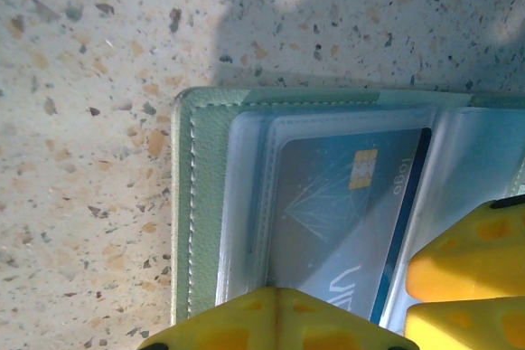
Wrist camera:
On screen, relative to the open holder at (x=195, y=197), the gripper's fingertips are lower.
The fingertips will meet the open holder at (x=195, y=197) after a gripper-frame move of 0.02 m to the left, 0.04 m up and 0.00 m back.
